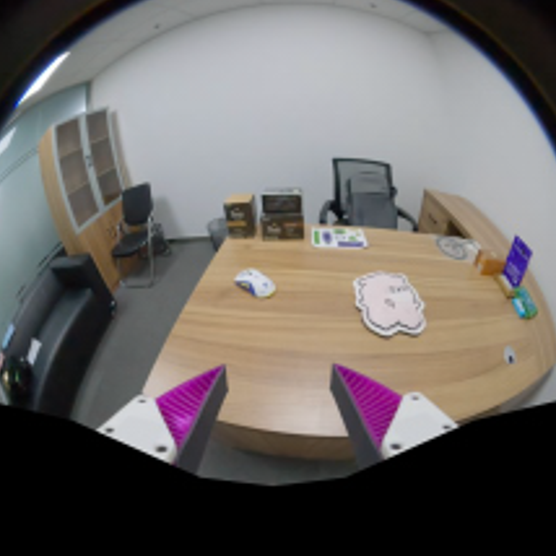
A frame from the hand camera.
How long would a straight line from the white mouse located at x=255, y=281 to the wooden table located at x=294, y=354 be?
A. 16 inches
B. 7 inches
B
How far away does the white mouse located at x=255, y=281 sit from the point where this was shot?
A. 40 inches
B. 174 inches
C. 84 inches
D. 19 inches
D
Along the viewing direction, how far away is the surface at x=235, y=349?
A. 8 inches
B. 15 inches
B
